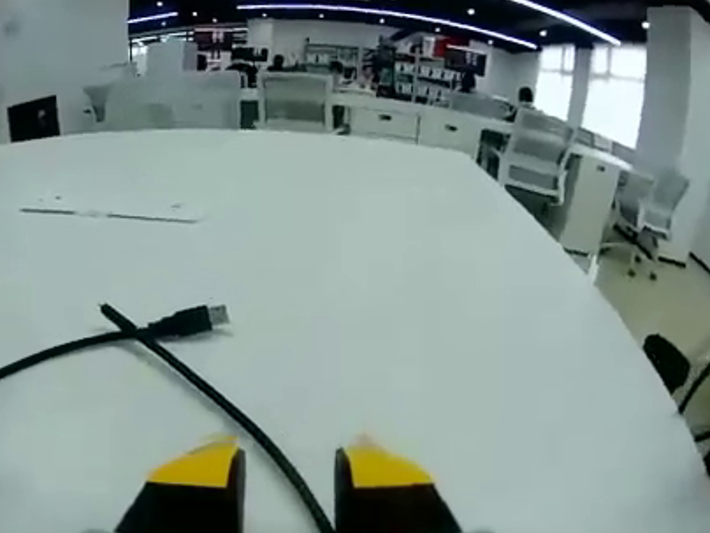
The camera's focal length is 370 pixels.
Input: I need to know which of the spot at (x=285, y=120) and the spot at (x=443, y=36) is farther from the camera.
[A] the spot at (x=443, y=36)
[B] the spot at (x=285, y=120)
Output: A
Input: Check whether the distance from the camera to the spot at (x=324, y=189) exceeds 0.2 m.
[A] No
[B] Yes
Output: B
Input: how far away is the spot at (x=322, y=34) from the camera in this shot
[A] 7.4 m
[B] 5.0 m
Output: B
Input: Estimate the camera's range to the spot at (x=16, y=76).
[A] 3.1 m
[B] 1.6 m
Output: B
